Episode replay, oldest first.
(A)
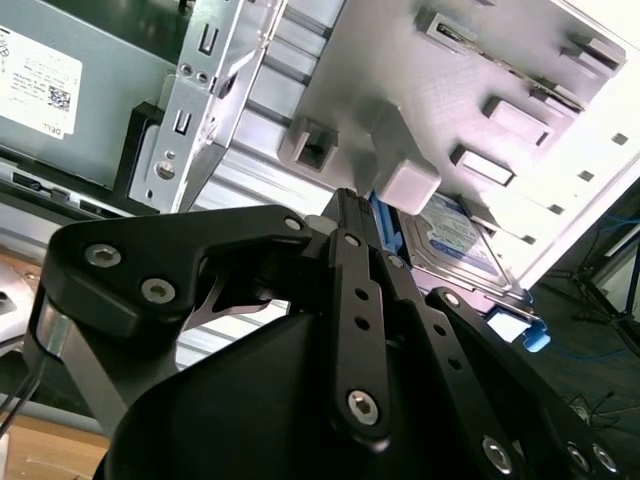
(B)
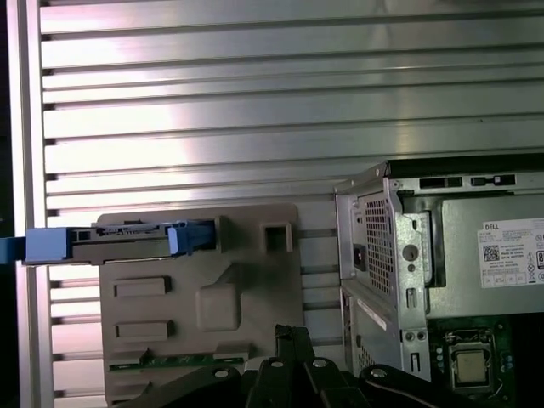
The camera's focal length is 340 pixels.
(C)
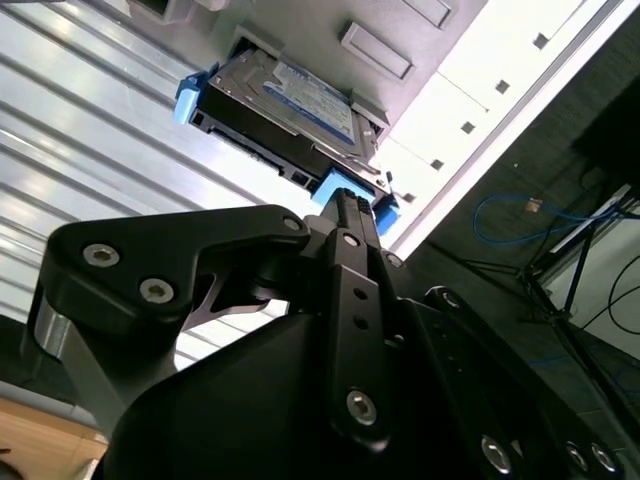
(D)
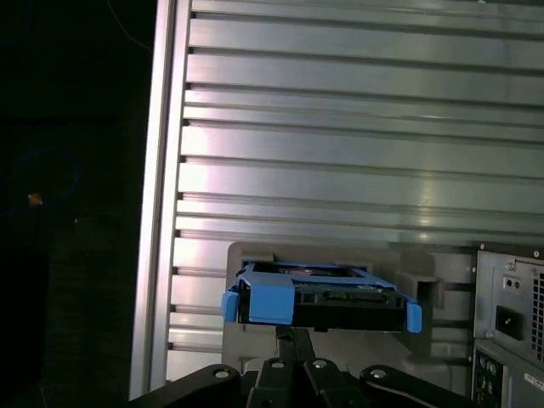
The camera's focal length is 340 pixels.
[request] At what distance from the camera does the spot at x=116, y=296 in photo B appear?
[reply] Around 0.352 metres.
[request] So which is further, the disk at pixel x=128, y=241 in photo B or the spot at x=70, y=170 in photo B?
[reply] The more distant is the spot at x=70, y=170 in photo B.
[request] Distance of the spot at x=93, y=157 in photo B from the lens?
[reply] 0.374 metres, roughly.
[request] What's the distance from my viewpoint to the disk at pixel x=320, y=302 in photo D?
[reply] Somewhere near 0.203 metres.
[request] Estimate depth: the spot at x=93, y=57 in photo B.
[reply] About 0.377 metres.
